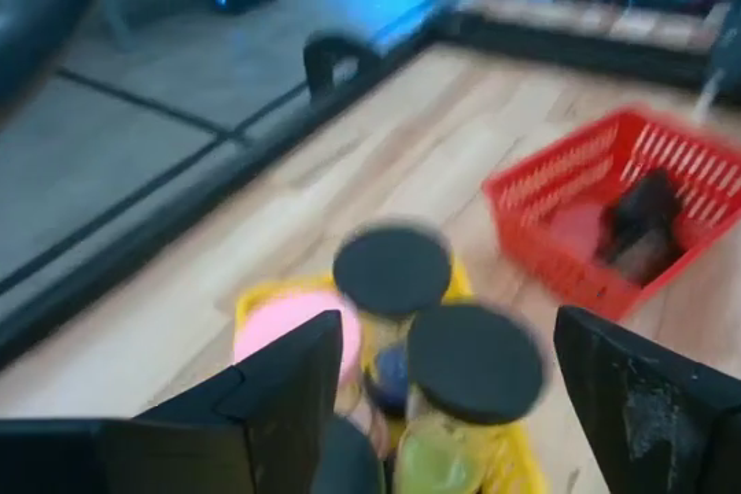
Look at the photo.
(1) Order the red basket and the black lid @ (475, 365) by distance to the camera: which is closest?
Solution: black lid
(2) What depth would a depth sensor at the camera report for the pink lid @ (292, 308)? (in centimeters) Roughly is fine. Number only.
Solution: 16
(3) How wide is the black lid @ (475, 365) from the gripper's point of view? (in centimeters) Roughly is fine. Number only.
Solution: 4
